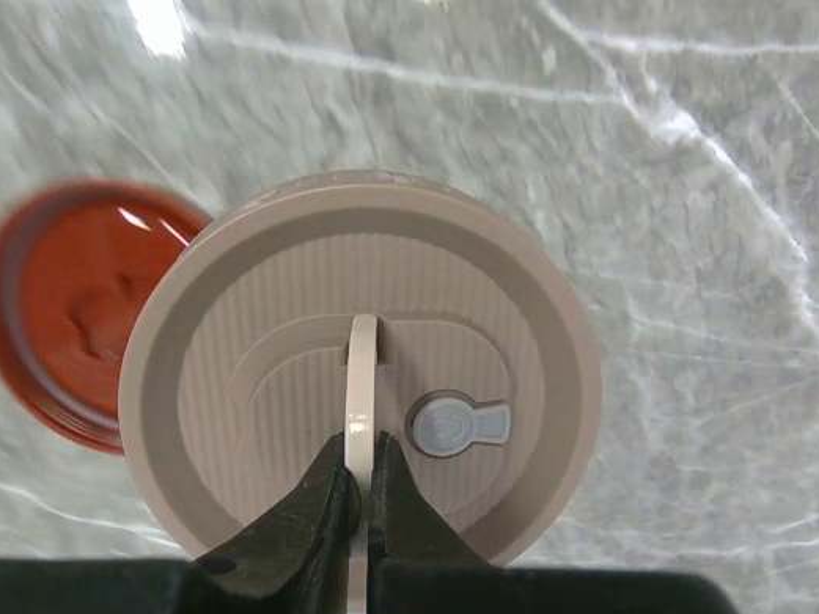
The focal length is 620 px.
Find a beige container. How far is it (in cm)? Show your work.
Location: (233, 388)
Endpoints: (124, 359), (598, 371)
Apparent size = √((598 − 124)² + (371 − 359)²) = 474 px
True size ≈ 10.7 cm
Distance = focal length × true size ÷ apparent size = 620 × 10.7 ÷ 474 = 14.0 cm
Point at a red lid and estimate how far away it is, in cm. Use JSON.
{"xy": [79, 255], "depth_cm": 25.1}
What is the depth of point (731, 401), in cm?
27.5
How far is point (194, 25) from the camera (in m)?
0.226
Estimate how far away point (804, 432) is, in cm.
28.0
